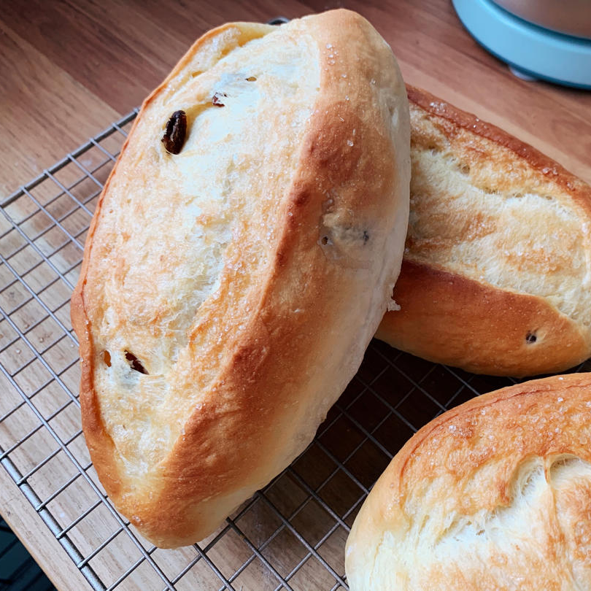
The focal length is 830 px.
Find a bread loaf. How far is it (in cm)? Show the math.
Position in the image: (237, 266)
Edge pixels: (147, 534), (328, 14)
Apparent span = √((328 - 147)² + (534 - 14)²) = 551 px
Real span ≈ 18.5 cm
Distance = focal length × real span / apparent span = 830 × 18.5 / 551 = 27.9 cm
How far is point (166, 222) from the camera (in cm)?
28.7
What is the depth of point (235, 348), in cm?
26.6
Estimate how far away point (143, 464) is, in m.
0.278
